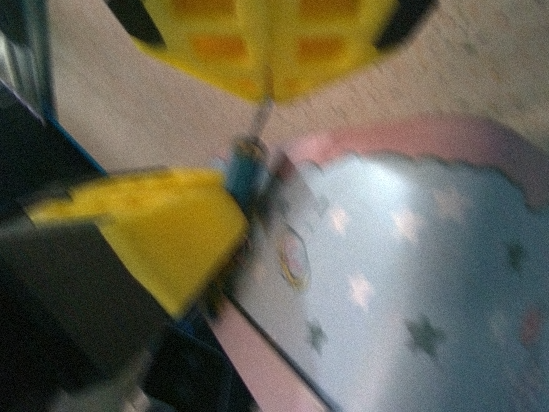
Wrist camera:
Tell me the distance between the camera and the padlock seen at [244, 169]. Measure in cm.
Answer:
I'd say 9.9 centimeters.
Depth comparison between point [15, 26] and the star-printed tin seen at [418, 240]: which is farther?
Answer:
Point [15, 26] lies farther out.
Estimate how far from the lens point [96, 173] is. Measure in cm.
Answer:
I'd estimate 65.1 centimeters.
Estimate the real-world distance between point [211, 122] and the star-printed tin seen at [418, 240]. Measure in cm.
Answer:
26.9 centimeters or so.
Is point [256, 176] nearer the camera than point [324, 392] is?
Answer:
No.
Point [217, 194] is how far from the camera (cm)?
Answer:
Somewhere near 10.0 centimeters.
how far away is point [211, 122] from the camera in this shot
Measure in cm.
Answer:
30.0 centimeters, roughly.
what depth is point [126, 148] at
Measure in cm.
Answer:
Approximately 46.4 centimeters.
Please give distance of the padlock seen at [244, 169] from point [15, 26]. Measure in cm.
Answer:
Estimated: 45.6 centimeters.
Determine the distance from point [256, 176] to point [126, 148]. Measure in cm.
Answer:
Looks like 42.0 centimeters.
